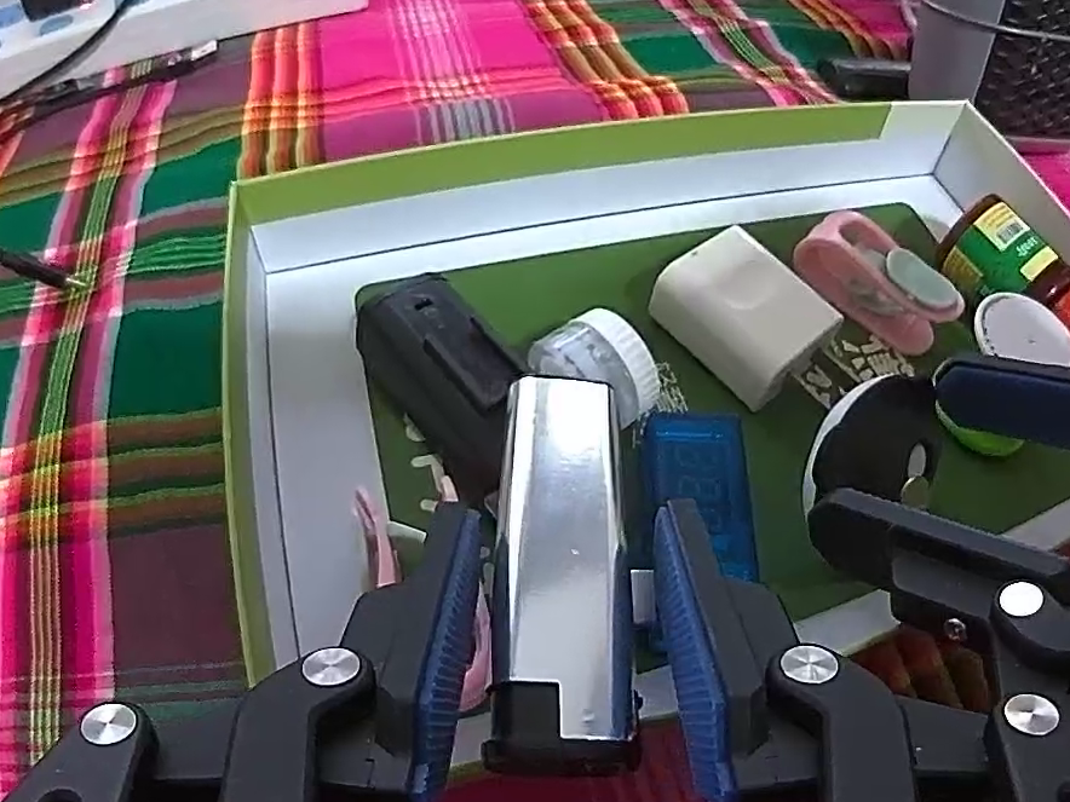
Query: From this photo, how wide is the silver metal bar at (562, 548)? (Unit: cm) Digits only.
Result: 2.2
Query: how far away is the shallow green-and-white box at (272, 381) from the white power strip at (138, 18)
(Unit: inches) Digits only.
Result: 8.3
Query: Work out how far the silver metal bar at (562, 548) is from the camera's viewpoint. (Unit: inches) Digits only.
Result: 4.6
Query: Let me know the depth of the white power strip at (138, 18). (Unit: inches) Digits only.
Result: 10.7
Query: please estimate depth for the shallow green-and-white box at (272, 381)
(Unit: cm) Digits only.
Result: 17.9
